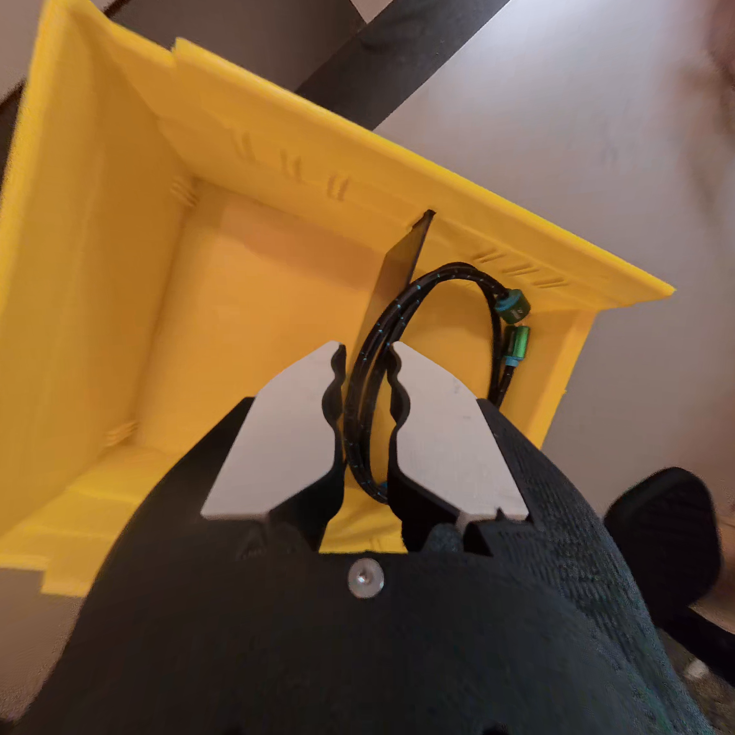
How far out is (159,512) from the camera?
2.47 inches

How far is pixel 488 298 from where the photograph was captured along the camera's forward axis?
0.21 m

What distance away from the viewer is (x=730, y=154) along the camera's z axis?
0.904 feet

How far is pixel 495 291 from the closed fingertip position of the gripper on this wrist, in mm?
106

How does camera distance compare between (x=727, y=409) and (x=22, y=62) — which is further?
(x=727, y=409)

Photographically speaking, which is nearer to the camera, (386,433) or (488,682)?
(488,682)

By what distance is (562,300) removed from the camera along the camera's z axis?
21.2cm

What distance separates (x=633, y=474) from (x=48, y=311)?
470 mm

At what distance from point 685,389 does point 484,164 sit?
306 mm

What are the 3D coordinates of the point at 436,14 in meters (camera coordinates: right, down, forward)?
(0.047, -0.239, 0.209)

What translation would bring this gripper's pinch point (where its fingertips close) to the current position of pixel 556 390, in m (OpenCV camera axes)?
(0.137, 0.026, 0.078)

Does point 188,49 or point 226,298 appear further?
point 226,298

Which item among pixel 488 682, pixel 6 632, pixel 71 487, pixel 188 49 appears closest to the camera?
pixel 488 682

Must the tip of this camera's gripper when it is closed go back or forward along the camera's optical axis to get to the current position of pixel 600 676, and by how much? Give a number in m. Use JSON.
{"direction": "back", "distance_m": 0.104}

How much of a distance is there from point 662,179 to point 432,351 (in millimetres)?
252

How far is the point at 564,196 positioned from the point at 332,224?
0.640ft

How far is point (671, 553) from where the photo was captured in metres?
0.33

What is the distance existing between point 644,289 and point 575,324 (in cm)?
5.2

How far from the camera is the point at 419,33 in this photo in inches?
8.22

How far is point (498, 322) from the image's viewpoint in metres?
0.24

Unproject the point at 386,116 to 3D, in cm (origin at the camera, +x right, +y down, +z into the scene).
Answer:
(1.3, -17.4, 21.4)

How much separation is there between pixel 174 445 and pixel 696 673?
8.891ft

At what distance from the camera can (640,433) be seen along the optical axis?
31.4cm

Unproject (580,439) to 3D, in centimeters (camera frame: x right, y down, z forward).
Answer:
(20.7, 7.0, 29.9)

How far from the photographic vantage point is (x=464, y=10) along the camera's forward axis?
212 mm

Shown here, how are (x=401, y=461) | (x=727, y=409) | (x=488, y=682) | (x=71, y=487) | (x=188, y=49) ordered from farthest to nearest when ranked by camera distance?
(x=727, y=409) → (x=71, y=487) → (x=188, y=49) → (x=401, y=461) → (x=488, y=682)

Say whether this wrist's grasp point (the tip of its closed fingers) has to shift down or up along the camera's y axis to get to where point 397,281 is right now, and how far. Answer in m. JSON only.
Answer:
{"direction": "up", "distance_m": 0.038}
